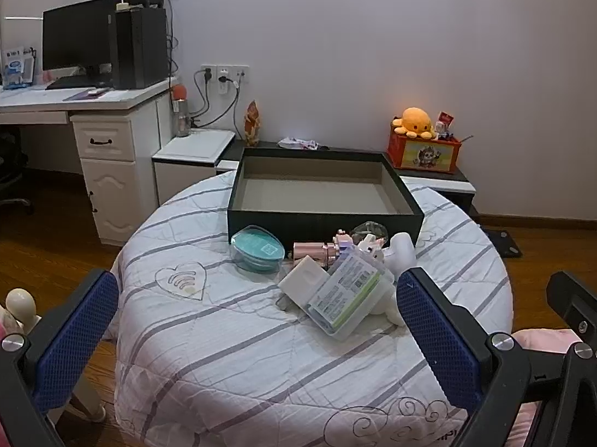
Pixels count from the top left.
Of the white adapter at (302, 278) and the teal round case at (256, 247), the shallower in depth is the white adapter.
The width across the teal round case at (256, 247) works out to 72 millimeters.
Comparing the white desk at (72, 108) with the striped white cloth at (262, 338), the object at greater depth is the white desk.
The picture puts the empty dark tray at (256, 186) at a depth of 628 millimeters.
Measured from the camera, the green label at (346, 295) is 313 millimeters away.
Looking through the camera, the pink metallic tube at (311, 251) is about 395 millimeters away.
